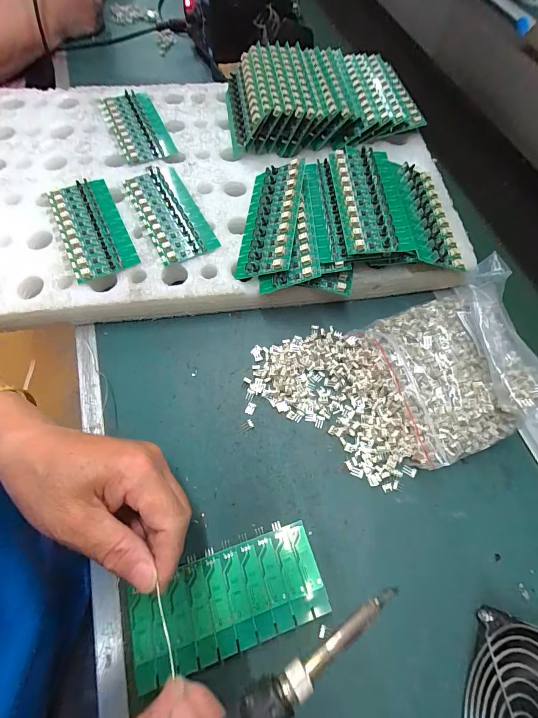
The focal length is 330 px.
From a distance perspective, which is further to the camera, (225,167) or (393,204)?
(225,167)

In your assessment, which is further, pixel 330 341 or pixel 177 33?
pixel 177 33

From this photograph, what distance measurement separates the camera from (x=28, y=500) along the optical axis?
18.5 centimetres

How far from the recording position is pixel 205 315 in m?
0.36

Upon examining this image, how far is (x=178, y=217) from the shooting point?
14.39 inches

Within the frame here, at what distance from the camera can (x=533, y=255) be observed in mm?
589

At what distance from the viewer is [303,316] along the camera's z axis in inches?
14.03

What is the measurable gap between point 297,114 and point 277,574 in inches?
18.03

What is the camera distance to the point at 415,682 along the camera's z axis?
0.23m

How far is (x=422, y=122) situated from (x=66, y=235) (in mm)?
439

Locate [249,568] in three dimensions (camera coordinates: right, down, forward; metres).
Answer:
(-0.015, 0.161, 0.252)

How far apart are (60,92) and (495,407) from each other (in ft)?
2.18

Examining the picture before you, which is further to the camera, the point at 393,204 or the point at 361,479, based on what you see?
the point at 393,204

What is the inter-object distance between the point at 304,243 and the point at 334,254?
0.03m

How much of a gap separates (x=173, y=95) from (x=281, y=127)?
19.5cm

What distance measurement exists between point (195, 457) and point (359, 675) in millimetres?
200

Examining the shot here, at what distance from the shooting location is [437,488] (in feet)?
0.92

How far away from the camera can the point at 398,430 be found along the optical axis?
0.29 meters

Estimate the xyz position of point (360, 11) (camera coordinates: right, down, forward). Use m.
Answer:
(0.143, -0.541, 0.522)

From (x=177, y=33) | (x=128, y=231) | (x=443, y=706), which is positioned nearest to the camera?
(x=443, y=706)

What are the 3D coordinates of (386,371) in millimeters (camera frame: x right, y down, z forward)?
(112, 12, 312)

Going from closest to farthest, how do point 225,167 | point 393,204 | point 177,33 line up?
point 393,204 < point 225,167 < point 177,33

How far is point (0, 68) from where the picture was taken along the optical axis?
54.0 centimetres
